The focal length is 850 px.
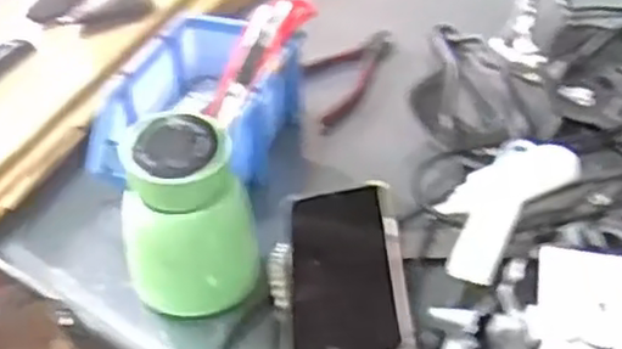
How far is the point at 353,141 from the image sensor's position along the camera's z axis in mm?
734

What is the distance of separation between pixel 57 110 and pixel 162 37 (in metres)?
0.107

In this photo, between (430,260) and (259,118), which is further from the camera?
(259,118)

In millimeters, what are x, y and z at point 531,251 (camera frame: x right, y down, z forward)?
(152, 53, 581)

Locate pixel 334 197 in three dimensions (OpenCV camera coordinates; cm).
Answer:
(1.7, 1.7, 62.6)

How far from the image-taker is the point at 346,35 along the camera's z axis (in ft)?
2.852

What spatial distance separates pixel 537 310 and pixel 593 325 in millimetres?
36

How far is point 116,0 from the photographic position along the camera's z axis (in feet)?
2.824

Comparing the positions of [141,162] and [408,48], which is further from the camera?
[408,48]

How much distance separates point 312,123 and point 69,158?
0.679 feet

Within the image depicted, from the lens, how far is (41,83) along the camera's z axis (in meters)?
0.744

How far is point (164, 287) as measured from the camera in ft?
1.850

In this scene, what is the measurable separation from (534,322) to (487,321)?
2.9 centimetres

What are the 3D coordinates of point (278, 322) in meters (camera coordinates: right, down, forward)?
(-0.021, 0.096, 0.553)

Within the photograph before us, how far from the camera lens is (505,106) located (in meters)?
0.713

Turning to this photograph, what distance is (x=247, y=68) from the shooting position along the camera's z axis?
70.7cm

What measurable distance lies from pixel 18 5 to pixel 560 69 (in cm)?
53.4

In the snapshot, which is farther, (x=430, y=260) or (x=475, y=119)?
(x=475, y=119)

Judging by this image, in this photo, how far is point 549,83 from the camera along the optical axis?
0.725 meters

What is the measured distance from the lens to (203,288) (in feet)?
1.871

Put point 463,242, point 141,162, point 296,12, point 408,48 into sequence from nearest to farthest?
point 141,162, point 463,242, point 296,12, point 408,48

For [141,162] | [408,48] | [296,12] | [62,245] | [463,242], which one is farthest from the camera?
[408,48]

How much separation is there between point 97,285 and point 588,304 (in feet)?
1.098
